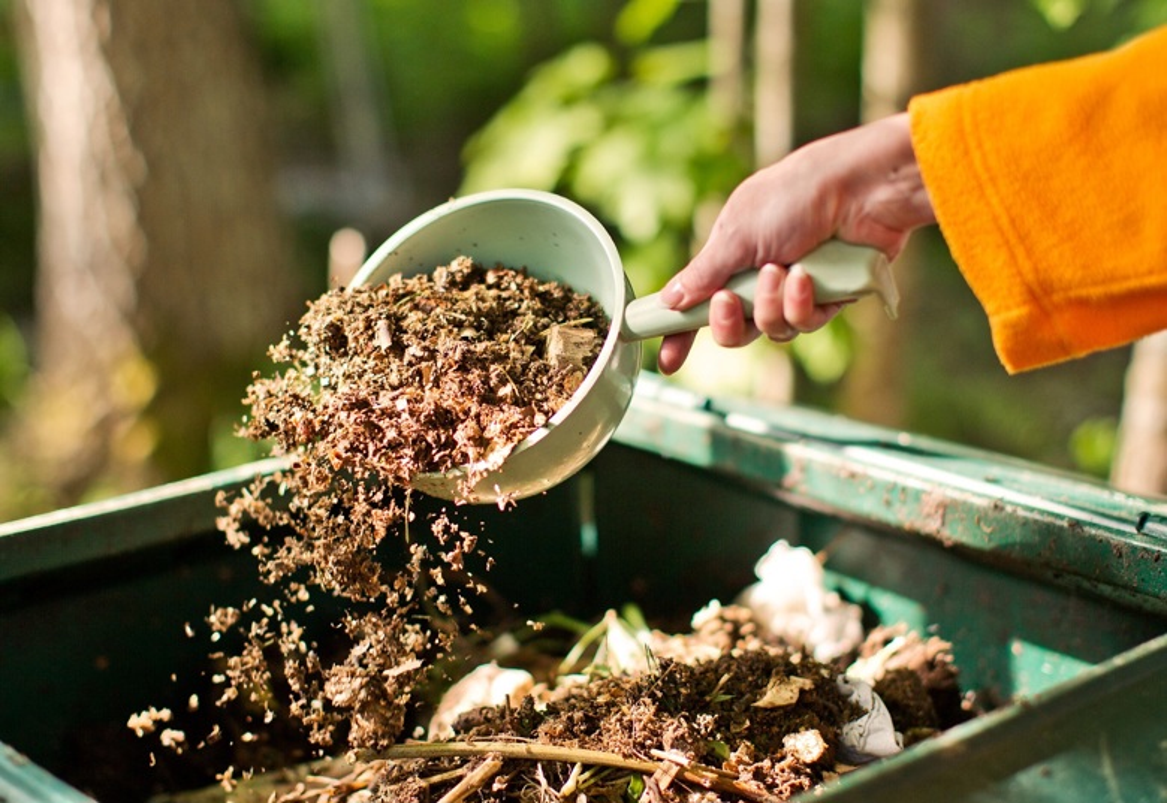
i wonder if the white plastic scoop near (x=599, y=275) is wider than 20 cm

no

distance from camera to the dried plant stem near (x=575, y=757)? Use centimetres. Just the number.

86.6

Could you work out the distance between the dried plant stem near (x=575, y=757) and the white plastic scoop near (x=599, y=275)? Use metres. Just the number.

0.276

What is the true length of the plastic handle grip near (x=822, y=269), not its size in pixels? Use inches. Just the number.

5.7

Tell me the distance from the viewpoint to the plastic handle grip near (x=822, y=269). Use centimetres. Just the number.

89.0

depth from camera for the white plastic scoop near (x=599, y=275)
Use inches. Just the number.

38.0

